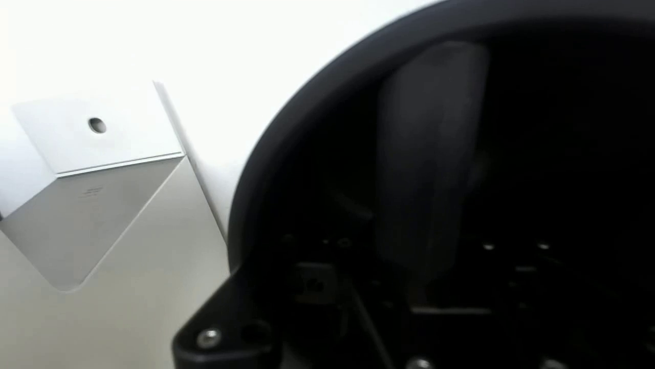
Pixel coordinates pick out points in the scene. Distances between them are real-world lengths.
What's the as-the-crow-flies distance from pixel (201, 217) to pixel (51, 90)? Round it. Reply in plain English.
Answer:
23 centimeters
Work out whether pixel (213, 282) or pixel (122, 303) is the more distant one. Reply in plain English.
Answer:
I think pixel (213, 282).
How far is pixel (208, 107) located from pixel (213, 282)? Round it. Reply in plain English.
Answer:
Roughly 22 centimeters.
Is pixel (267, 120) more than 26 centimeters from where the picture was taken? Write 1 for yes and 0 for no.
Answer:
1
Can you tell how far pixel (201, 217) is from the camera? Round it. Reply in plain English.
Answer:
Depth: 49 centimeters.
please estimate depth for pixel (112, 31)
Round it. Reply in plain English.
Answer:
It's about 41 centimeters away.
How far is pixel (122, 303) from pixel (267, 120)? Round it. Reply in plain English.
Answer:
Around 25 centimeters, point to point.
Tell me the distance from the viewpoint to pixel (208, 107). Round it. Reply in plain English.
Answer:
It's 45 centimeters away.
